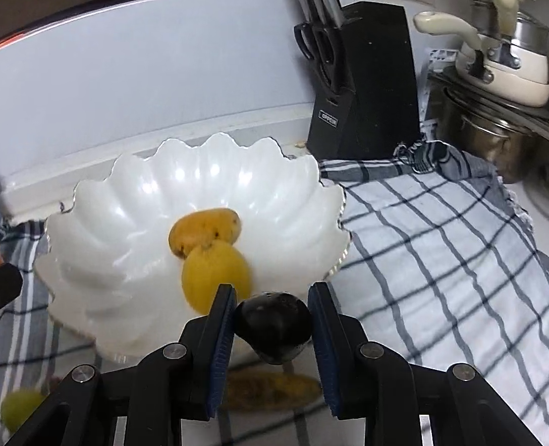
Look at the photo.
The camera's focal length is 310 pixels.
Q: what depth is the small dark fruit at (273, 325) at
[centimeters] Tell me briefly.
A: Close to 10.5 cm.
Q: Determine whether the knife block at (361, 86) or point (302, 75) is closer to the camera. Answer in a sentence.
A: The nearer one is the knife block at (361, 86).
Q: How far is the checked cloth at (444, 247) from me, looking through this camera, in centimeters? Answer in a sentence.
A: I'd say 30.9 cm.
